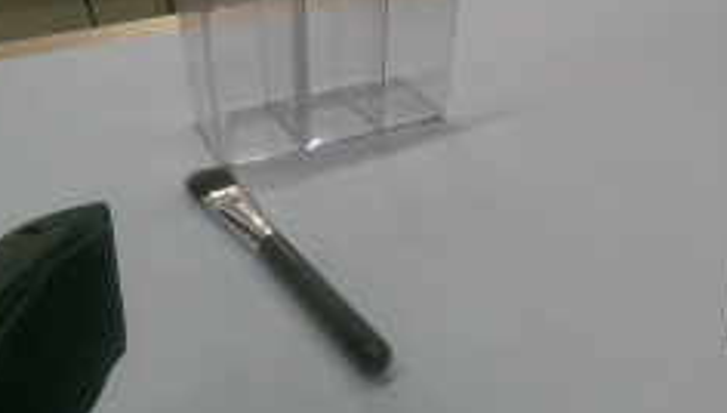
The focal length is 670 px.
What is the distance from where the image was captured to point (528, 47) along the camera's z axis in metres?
0.447

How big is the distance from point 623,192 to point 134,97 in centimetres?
26.7

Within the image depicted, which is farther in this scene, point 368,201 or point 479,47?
point 479,47

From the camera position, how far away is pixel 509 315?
0.800 feet

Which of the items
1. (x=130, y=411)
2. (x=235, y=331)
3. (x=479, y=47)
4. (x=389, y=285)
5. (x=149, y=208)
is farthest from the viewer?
(x=479, y=47)

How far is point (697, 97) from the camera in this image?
15.35 inches

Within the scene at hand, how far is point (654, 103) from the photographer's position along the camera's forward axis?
15.14 inches

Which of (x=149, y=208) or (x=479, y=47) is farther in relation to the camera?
(x=479, y=47)

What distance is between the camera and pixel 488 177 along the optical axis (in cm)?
31.8

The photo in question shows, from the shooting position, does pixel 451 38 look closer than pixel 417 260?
No

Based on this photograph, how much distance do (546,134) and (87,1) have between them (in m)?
1.323

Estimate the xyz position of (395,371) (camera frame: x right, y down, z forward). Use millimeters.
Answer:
(11, 54, 222)

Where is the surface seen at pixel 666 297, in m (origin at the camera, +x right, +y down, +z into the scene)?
(0.114, 0.034, 0.252)

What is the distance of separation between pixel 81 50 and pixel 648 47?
1.238 feet

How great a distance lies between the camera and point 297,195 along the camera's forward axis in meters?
0.303

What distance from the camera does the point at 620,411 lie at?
0.210 m

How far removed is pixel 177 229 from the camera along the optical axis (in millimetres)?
281

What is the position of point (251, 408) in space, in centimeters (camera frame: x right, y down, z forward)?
(-3.5, 6.3, 20.9)

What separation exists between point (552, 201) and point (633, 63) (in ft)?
0.594

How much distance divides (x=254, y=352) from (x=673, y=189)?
20.9 centimetres

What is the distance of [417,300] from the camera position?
0.816 feet

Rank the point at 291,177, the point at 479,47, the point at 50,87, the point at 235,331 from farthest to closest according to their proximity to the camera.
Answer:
the point at 479,47, the point at 50,87, the point at 291,177, the point at 235,331

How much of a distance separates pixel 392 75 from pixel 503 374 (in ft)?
0.540
